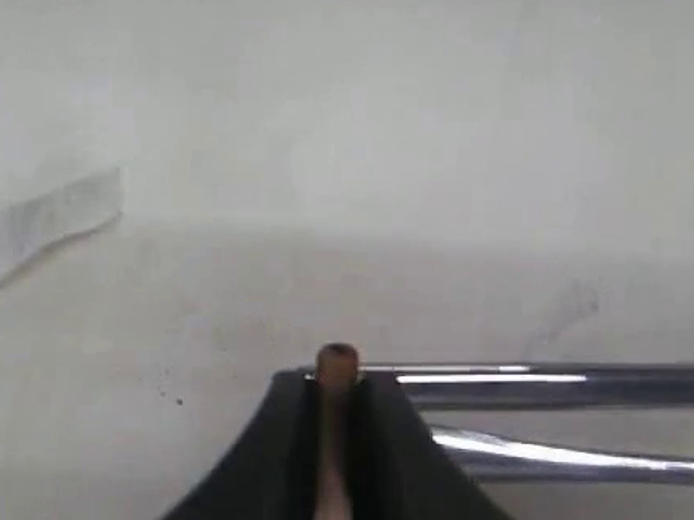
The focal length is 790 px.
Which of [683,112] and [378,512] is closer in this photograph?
[378,512]

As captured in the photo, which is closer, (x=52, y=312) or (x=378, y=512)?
(x=378, y=512)

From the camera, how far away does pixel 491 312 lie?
201 millimetres

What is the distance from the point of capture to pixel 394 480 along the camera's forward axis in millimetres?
86

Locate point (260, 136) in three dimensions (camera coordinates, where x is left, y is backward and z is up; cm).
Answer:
(2.1, -19.5, 3.1)

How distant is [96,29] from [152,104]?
0.88 inches

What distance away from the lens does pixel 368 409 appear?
10.4 centimetres

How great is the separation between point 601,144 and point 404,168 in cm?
4.9

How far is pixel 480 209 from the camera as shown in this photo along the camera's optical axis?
199 mm

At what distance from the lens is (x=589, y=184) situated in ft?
0.66

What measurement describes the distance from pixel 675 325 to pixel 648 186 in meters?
0.04

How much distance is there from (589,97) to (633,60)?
14 mm

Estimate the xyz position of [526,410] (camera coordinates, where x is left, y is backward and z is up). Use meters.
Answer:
(-0.045, -0.203, -0.038)

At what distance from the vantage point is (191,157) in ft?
0.64

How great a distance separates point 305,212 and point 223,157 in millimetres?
24

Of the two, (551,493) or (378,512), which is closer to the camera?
(378,512)

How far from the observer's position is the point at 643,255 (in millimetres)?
203

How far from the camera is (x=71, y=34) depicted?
0.19m

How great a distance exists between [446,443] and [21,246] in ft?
0.38

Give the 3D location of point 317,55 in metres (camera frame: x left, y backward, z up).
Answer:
(0.007, -0.194, 0.050)

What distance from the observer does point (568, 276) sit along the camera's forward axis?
202 millimetres
